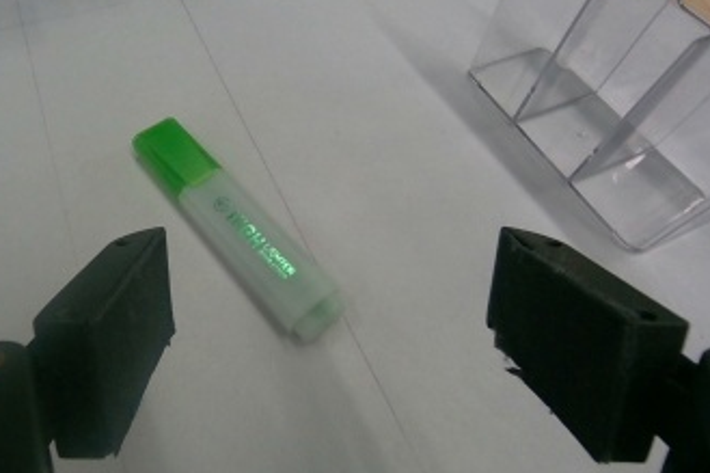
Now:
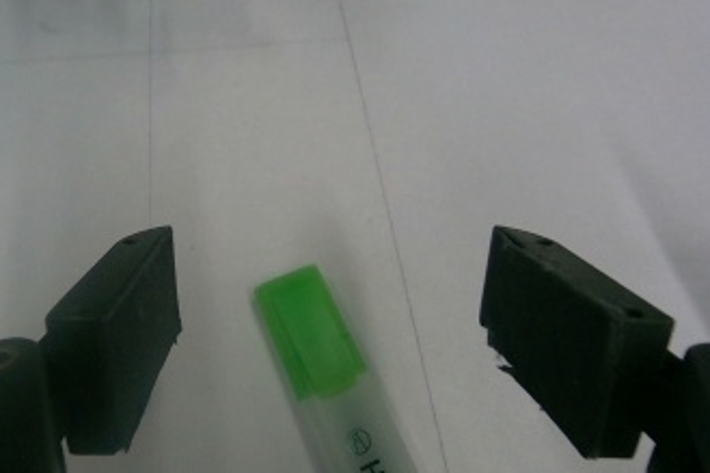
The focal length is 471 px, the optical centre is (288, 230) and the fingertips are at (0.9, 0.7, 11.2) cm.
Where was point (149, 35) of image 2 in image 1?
[19, 13]
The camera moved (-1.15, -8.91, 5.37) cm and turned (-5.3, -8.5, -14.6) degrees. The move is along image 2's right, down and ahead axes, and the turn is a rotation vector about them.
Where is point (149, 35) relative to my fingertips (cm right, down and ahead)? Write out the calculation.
Same point in image 1: (19, 13)
Lens distortion: small
Corrected for the turn = (19, 13) rotated by (5.3, 8.5, 14.6) degrees = (159, -79)
Parallax in y = -79 - 35 = -114 px
Pixels from centre = -79 - 230 = -309 px
Depth = (focal length · move down - pixels from centre · move ahead) / parallax = (471 · (-8.91) - (-309) · 5.37) / (-114) = (-4196.61 - (-1659.33)) / (-114) = -2537.28 / (-114) = 22.3 cm
Right of the camera = (x - centre x) · depth / focal length = (149 - 288) · 22.3 / 471 = -6.6 cm
Down from the camera = (y - centre y) · depth / focal length = (35 - 230) · 22.3 / 471 = -9.2 cm
From the fingertips = (right, down, depth) - fingertips = (-6.6, -9.2, 22.3) - (0.9, 0.7, 11.2) = (-7.5, -9.9, 11.1) cm
If I closed now, would that point be between the fingertips? no
